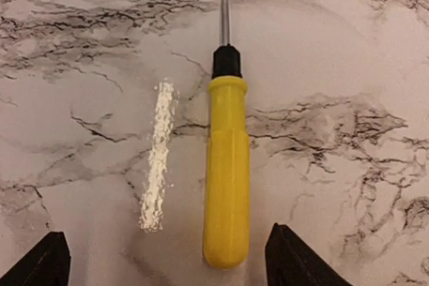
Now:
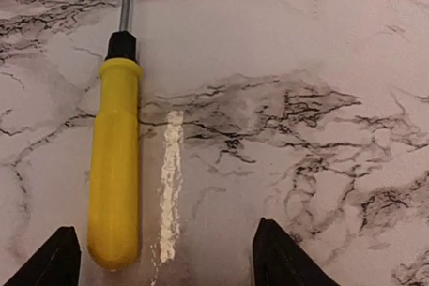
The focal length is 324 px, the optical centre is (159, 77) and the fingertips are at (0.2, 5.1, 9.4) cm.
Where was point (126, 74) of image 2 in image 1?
[238, 92]
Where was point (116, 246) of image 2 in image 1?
[235, 248]
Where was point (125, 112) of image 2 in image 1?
[240, 131]
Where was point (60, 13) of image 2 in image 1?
[147, 11]
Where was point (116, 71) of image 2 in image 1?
[229, 89]
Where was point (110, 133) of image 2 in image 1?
[228, 149]
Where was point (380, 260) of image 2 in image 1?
[414, 253]
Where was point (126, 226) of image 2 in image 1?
[244, 230]
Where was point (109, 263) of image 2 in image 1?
[226, 263]
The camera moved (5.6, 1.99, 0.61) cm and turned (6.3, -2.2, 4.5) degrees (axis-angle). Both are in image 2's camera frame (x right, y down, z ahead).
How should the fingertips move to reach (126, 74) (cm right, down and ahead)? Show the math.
Match in image 1: (238, 92)
Lens distortion: small
Corrected for the turn = (238, 92) rotated by (-6.3, 2.2, -4.5) degrees = (255, 121)
Shift in x = 255 - 126 = 129 px
Pixels from centre = 255 - 159 = 96 px
Depth = (focal length × move right - pixels from centre × move ahead) / shift = (324 × 5.6 - 96 × 0.61) / 129 = (1814.4 - 58.56) / 129 = 1755.84 / 129 = 13.6 cm
Right of the camera = (x - centre x) × depth / focal length = (126 - 159) × 13.6 / 324 = -1.4 cm
Down from the camera = (y - centre y) × depth / focal length = (74 - 77) × 13.6 / 324 = -0.1 cm
From the fingertips = (right, down, depth) - fingertips = (-1.4, -0.1, 13.6) - (0.2, 5.1, 9.4) = (-1.6, -5.2, 4.2) cm
Would closing now pinch that exact spot? no
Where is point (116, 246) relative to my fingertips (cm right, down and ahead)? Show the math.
Match in image 1: (235, 248)
Lens distortion: too large to triangulate
Depth ≈ 9.4 cm
Right of the camera ≈ -1.4 cm
Down from the camera ≈ 5.4 cm
From the fingertips = (right, down, depth) - fingertips = (-1.4, 5.4, 9.4) - (0.2, 5.1, 9.4) = (-1.6, 0.3, 0.0) cm
Would closing now pinch that exact spot? yes
